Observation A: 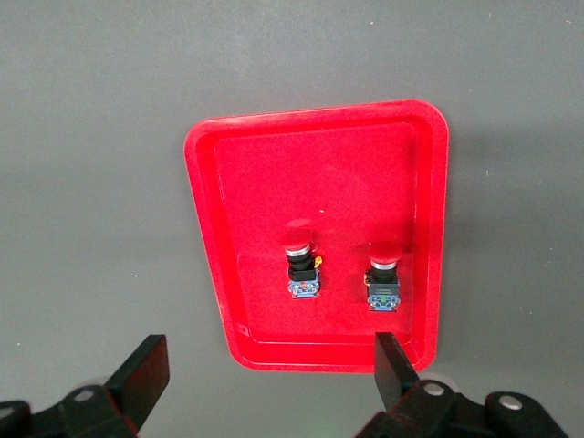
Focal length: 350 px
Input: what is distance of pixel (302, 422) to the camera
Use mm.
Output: It's 551 mm away.
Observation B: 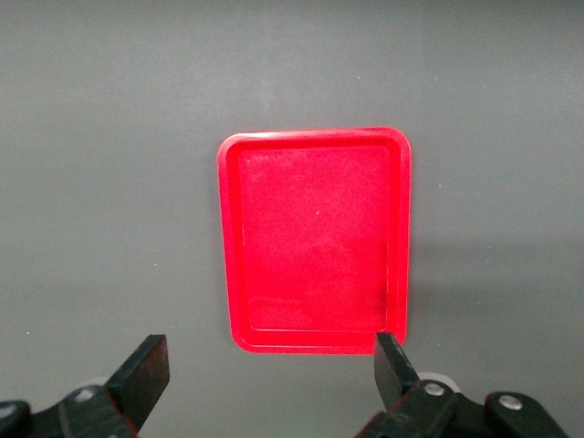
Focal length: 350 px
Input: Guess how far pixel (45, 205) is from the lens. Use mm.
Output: 561 mm or so.
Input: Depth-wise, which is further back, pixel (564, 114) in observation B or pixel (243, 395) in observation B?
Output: That would be pixel (243, 395) in observation B.
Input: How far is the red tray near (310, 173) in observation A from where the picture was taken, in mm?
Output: Close to 391 mm.
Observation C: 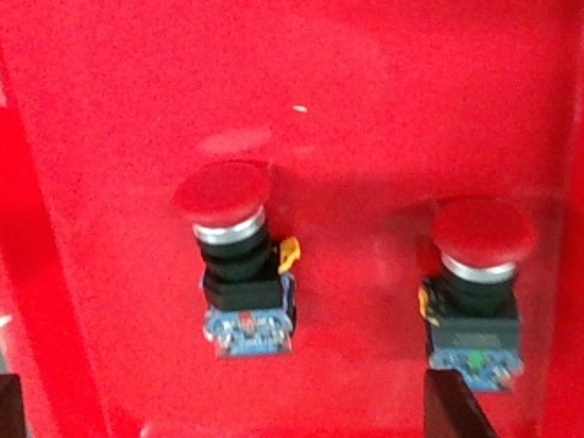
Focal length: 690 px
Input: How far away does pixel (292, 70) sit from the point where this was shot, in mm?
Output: Maybe 257 mm.
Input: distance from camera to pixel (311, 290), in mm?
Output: The depth is 311 mm.
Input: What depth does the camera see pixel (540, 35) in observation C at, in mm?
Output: Roughly 243 mm from the viewpoint.
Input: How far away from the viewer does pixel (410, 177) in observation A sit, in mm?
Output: The camera is 377 mm from pixel (410, 177) in observation A.
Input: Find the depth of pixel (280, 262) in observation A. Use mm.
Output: That's 442 mm.
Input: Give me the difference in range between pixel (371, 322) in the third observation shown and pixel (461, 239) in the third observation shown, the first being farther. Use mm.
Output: It's 55 mm farther away.
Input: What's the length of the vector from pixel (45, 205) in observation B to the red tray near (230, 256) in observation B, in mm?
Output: roughly 314 mm
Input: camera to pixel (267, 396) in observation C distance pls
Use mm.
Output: About 347 mm.
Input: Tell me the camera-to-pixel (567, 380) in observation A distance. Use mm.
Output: Estimated at 451 mm.
